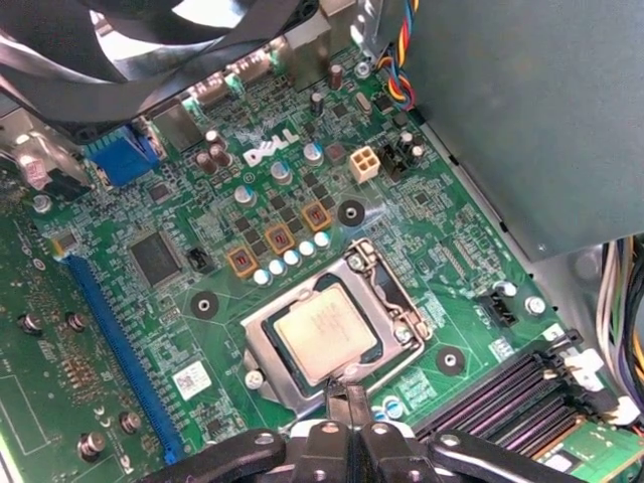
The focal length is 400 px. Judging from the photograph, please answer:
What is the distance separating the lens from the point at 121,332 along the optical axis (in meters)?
0.162

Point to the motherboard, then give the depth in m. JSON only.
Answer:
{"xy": [162, 302], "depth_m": 0.168}

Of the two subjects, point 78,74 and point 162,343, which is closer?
point 78,74

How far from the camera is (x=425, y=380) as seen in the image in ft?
0.536

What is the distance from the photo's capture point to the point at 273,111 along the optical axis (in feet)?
0.606

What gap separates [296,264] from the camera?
16.7cm

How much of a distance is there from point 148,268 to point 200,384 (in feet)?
0.177

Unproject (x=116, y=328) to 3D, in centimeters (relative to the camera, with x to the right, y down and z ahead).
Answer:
(-8.4, 3.3, 16.1)

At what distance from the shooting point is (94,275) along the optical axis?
0.560 feet

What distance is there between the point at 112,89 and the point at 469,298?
0.154 meters

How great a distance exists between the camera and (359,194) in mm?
178

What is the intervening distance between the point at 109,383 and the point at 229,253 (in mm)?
67

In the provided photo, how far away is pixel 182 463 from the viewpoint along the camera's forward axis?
79mm

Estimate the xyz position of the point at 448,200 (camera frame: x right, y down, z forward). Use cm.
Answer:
(5.6, -2.0, 17.8)

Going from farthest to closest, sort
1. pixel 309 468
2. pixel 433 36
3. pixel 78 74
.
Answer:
pixel 433 36 → pixel 78 74 → pixel 309 468

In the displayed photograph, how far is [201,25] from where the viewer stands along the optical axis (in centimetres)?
12.2

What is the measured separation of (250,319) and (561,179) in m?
0.127

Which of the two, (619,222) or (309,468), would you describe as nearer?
(309,468)
